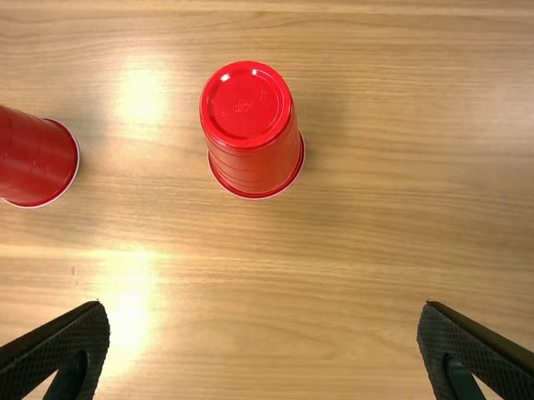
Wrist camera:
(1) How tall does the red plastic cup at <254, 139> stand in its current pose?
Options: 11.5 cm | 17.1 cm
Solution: 11.5 cm
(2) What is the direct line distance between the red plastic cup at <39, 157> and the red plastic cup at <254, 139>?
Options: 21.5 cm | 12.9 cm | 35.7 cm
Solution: 21.5 cm
